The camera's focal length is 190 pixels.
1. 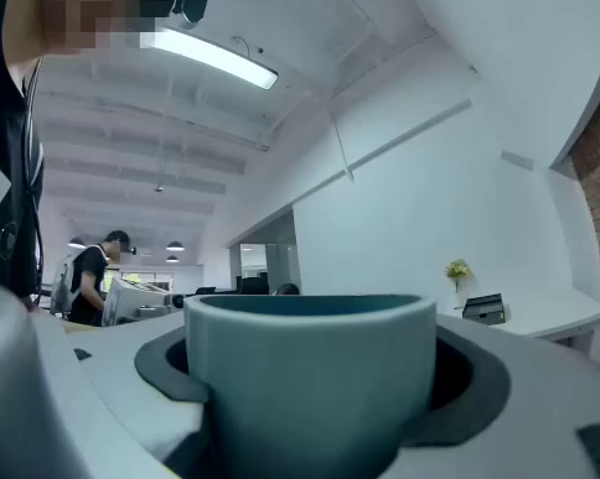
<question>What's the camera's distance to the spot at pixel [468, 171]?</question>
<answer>0.93 m.</answer>
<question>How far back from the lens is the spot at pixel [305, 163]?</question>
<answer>The depth is 2.24 m.</answer>
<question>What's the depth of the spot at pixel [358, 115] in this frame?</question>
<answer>1.58 m or so.</answer>
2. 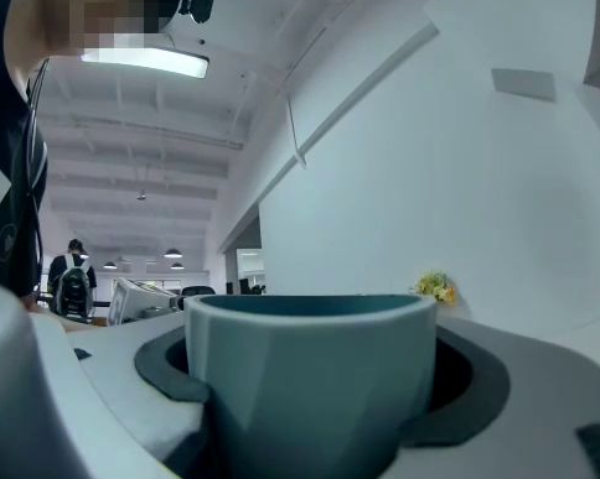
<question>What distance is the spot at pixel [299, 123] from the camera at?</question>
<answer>It's 1.37 m away.</answer>
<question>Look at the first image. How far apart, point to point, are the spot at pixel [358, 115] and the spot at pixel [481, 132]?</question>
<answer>Estimated: 1.16 m.</answer>
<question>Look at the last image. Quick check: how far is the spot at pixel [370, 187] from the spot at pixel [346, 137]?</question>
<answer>Just about 0.40 m.</answer>
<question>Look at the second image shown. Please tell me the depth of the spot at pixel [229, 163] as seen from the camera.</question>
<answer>3.72 m, roughly.</answer>
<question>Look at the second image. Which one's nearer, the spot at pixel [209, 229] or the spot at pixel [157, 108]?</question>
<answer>Pretty sure it's the spot at pixel [157, 108].</answer>
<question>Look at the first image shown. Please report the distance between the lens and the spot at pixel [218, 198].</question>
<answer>Depth: 5.37 m.</answer>
